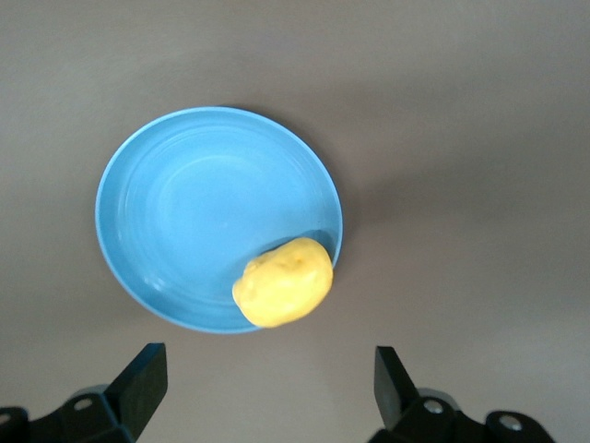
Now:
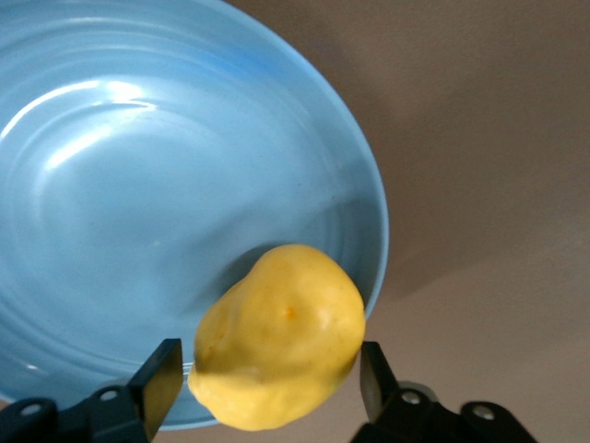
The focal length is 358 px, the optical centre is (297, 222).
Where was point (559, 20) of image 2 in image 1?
[439, 168]
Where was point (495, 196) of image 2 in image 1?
[402, 243]
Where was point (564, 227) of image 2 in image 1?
[438, 270]
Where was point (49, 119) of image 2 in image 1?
[199, 154]
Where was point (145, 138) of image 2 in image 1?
[238, 173]
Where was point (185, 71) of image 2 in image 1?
[268, 150]
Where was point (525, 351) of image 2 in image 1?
[411, 344]
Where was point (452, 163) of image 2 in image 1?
[382, 221]
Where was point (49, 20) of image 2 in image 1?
[220, 119]
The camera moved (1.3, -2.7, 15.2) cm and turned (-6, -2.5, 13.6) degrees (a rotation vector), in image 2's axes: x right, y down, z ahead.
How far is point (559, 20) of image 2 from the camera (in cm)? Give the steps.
Match in image 1: (439, 168)
Lens distortion: small
With the camera's turn undone = (439, 168) rotated by (6, 2.5, -13.6) degrees = (439, 92)
Shift in x = 439 - 559 = -120 px
Pixels from centre = 439 - 297 = 142 px
Depth = (focal length * move right - pixels from centre * move ahead) / shift = (358 * 1.3 - 142 * 15.2) / (-120) = (465.4 - 2158.4) / (-120) = -1693 / (-120) = 14.1 cm
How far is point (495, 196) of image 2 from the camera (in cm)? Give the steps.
Match in image 1: (402, 243)
Lens distortion: small
With the camera's turn undone = (402, 243) rotated by (6, 2.5, -13.6) degrees = (417, 178)
Shift in x = 417 - 495 = -78 px
Pixels from centre = 417 - 297 = 120 px
Depth = (focal length * move right - pixels from centre * move ahead) / shift = (358 * 1.3 - 120 * 15.2) / (-78) = (465.4 - 1824) / (-78) = -1358.6 / (-78) = 17.4 cm
